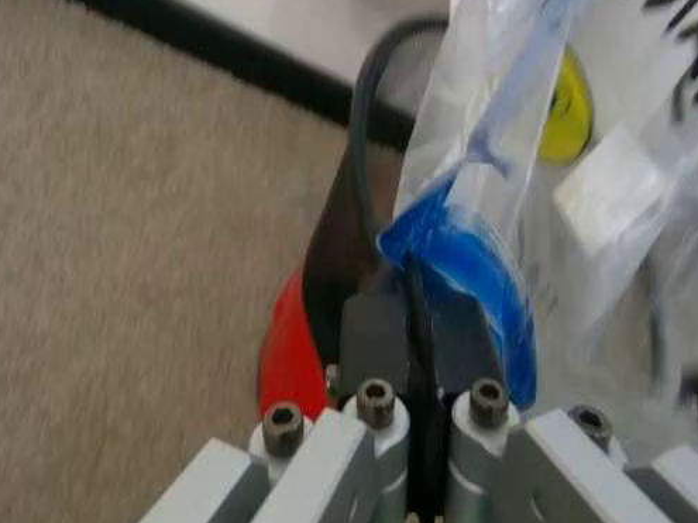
In this image, the depth of the spot at (x=119, y=395) is roughly 15.0 inches.
For the spot at (x=215, y=144) versus the spot at (x=144, y=367), the deeper object is the spot at (x=215, y=144).
The spot at (x=299, y=34) sits deeper in the scene than the spot at (x=7, y=447), by 7.1 inches.
In camera coordinates, the spot at (x=148, y=254) has a depth of 17.1 inches.
Straight-line distance, the spot at (x=119, y=395) to the spot at (x=7, y=447): 3.0 inches.
The estimated depth of the spot at (x=399, y=282) from the camera is 5.0 inches.
